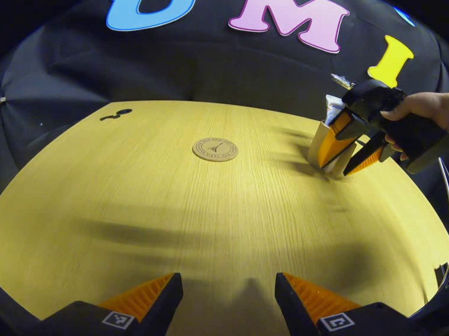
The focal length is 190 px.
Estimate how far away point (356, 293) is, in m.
0.166
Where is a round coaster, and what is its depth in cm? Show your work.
Location: (212, 149)
Opposite edges: (192, 147), (237, 151)
Size in the image = sqrt((237 - 192)**2 + (151 - 147)**2) = 45 px
Actual size ~ 9.2 cm
Depth = focal length * actual size / size in the image = 190 * 9.2 / 45 = 38.8 cm
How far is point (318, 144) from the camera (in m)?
0.346
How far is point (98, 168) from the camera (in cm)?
27.8
